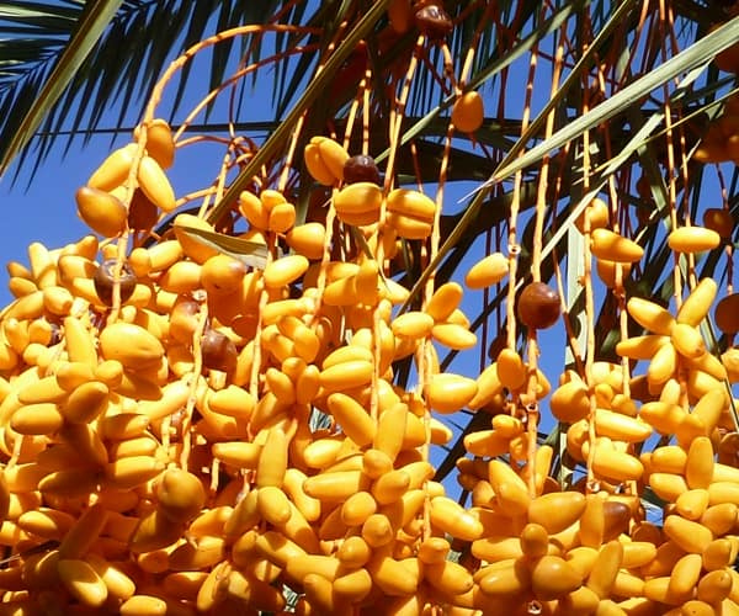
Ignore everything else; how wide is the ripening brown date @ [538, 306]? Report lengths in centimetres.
2.3
